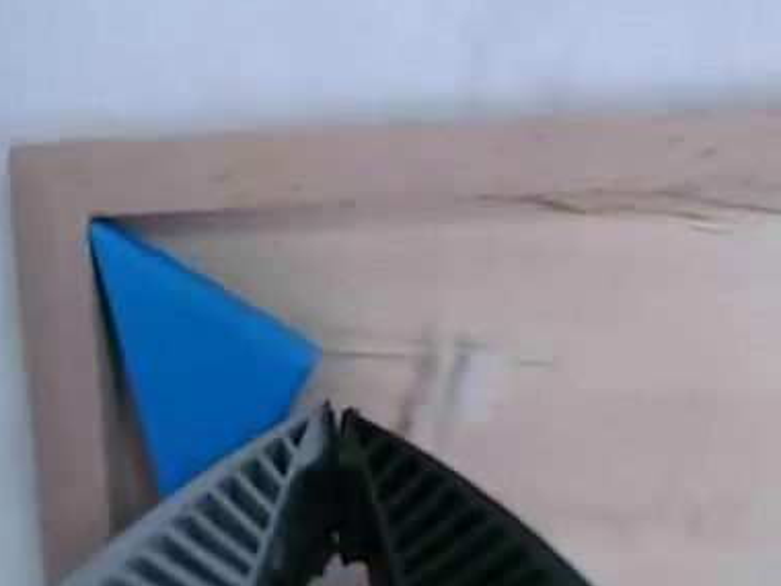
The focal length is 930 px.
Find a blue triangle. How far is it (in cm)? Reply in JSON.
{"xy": [216, 371], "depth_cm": 11.8}
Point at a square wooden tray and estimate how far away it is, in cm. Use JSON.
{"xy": [673, 330], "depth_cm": 12.2}
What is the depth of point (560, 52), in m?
0.120
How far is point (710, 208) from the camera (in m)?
0.121
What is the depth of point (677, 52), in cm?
11.9
